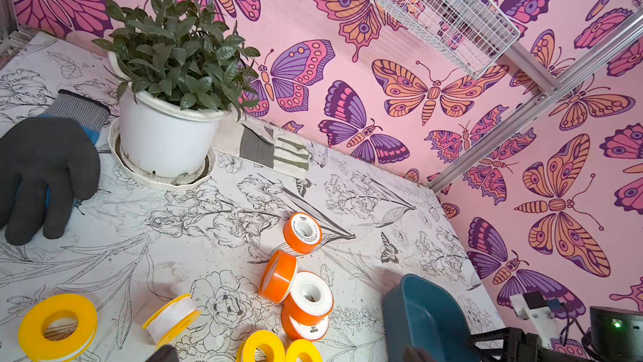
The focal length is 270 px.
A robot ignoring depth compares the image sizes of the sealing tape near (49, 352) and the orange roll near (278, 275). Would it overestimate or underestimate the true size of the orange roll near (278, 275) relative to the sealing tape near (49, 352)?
Underestimate
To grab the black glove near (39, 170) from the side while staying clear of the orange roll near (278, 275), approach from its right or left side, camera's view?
Left
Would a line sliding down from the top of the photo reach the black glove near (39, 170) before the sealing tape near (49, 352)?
Yes
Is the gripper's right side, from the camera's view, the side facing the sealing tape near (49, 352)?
No
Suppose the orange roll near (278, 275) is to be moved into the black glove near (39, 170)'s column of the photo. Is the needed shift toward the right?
No
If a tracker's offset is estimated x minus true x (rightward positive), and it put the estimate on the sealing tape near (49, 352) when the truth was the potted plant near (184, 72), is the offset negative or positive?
Negative
